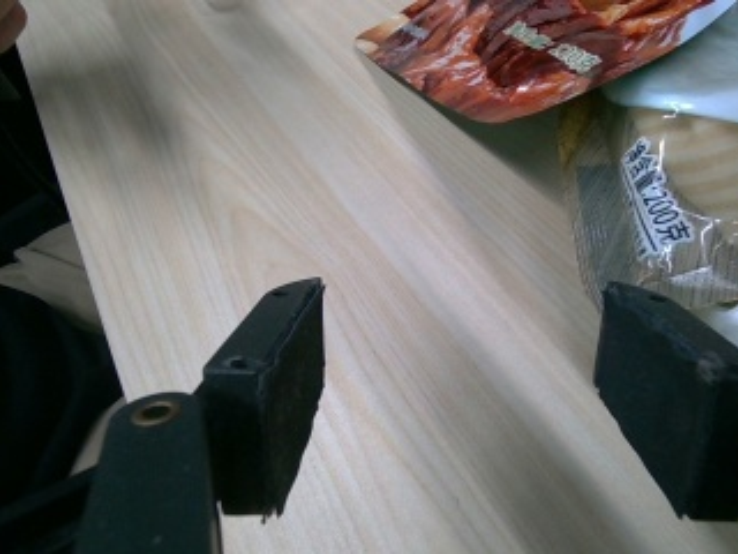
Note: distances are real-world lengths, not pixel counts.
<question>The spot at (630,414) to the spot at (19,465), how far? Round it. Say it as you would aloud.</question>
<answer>twenty-eight centimetres</answer>
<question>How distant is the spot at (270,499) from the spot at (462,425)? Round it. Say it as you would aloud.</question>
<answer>eight centimetres</answer>
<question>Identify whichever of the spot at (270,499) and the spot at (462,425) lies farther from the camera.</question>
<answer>the spot at (462,425)</answer>
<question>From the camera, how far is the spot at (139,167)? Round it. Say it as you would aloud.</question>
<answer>twenty-six centimetres</answer>
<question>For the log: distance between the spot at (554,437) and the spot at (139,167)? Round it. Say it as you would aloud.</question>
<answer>twenty-three centimetres</answer>
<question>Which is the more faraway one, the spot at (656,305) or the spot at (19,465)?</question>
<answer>the spot at (19,465)</answer>
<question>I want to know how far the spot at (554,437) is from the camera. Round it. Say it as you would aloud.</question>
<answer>fourteen centimetres</answer>
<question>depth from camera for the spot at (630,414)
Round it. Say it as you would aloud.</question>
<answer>eight centimetres</answer>
